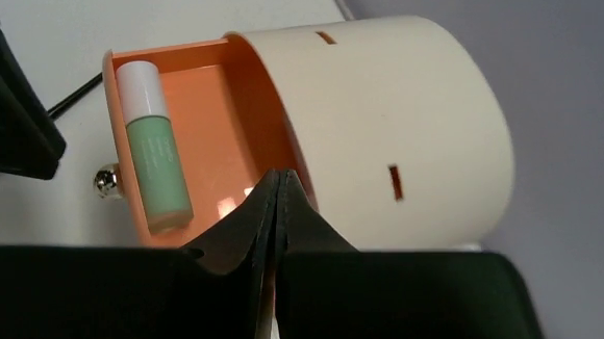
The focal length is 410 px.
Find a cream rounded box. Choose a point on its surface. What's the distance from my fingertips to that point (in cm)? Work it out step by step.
Where the fingertips would meet: at (280, 180), depth ≈ 14.9 cm
Cream rounded box: at (384, 115), depth ≈ 25.7 cm
Forward = object depth - fingertip depth = 25.7 - 14.9 = 10.8 cm
Right of the fingertips ≈ 6.1 cm
Down from the fingertips ≈ -2.9 cm
Straight-line distance = sqrt(forward^2 + right^2 + down^2) = sqrt(10.8^2 + 6.1^2 + (-2.9)^2) = 12.7 cm
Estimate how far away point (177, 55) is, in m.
0.304
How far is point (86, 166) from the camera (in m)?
0.443
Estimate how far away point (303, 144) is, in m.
0.232
